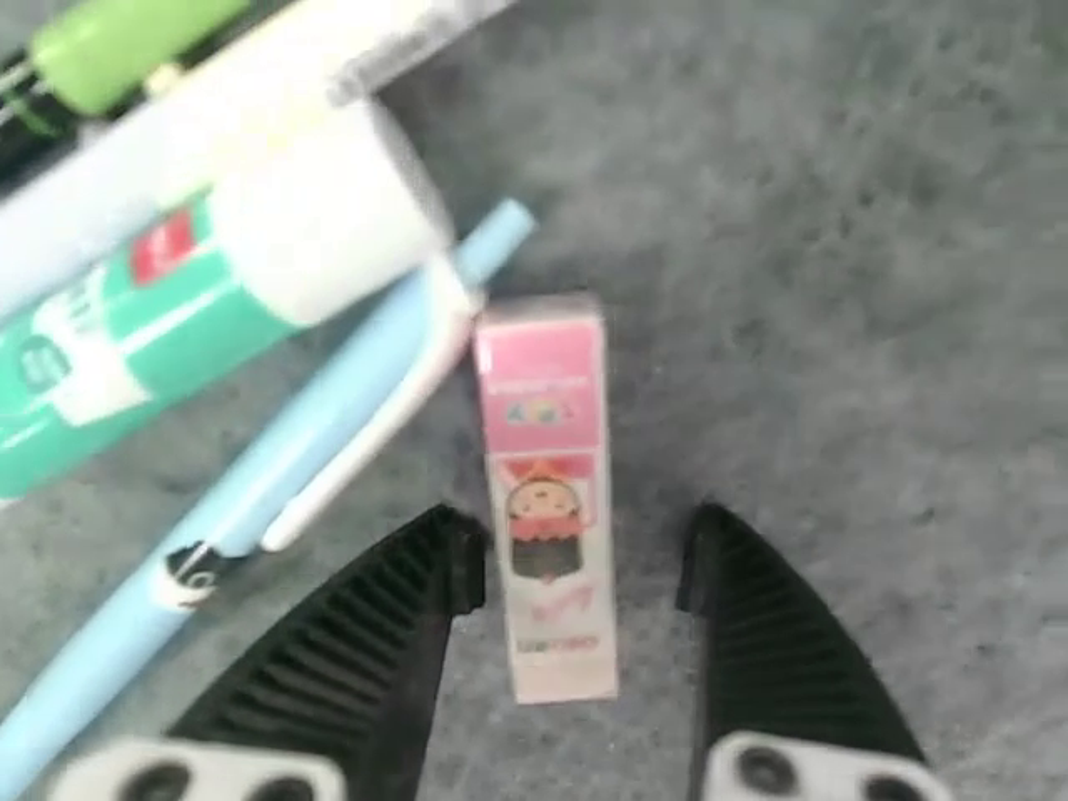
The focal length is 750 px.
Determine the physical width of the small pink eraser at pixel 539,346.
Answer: about 1.7cm
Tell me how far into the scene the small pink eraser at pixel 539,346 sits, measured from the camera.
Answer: about 10.1cm
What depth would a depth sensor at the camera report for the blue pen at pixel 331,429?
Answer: about 10.7cm
